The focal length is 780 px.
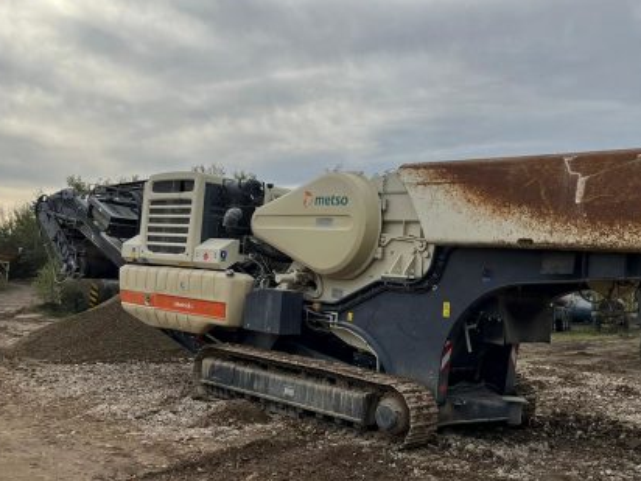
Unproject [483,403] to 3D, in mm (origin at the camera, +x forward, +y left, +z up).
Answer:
(7552, -1597, -1606)

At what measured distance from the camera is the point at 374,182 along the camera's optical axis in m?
8.02

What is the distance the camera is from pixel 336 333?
838 centimetres

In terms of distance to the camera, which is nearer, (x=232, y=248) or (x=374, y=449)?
(x=374, y=449)

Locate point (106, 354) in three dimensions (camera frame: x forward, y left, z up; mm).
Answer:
(13526, 3634, -1936)

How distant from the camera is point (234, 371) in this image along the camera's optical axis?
898cm

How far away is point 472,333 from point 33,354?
8925 millimetres

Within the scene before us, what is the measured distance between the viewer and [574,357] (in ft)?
56.1

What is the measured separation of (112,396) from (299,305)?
9.63 feet

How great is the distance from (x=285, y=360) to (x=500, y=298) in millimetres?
2437

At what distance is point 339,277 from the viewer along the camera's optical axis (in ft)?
27.3

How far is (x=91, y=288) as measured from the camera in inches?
944

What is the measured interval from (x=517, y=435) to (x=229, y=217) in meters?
4.17

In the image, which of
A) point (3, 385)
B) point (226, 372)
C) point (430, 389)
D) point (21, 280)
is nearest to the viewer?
point (430, 389)

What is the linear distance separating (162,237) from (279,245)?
1.98m

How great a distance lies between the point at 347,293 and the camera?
27.1 ft

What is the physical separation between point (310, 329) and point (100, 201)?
14.9ft

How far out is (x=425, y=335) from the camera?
7467 millimetres

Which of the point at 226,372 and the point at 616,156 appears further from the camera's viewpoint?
the point at 226,372

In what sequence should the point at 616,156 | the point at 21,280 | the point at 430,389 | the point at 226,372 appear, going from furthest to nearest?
the point at 21,280 > the point at 226,372 > the point at 430,389 > the point at 616,156

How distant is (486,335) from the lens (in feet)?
25.2

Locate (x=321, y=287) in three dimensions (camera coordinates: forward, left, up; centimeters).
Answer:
(857, -1, -51)

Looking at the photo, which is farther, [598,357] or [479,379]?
[598,357]
